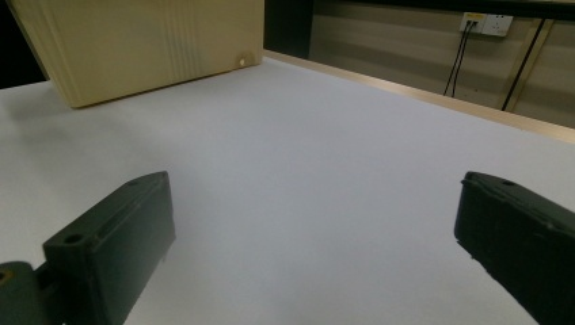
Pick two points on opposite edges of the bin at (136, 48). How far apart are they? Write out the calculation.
True span ≈ 33.0 cm
Edges: (35, 54), (262, 54)
Span in the image = 262 - 35 = 227 px
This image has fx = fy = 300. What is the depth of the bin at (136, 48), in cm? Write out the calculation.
Distance from the camera = focal length · true span / span in the image = 300 · 33.0 / 227 = 43.6 cm
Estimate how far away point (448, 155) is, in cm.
29.5
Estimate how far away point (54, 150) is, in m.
0.303
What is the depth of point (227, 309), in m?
0.165
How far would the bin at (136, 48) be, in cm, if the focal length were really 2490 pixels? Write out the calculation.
Distance from the camera = focal length · true span / span in the image = 2490 · 33.0 / 227 = 362.0 cm
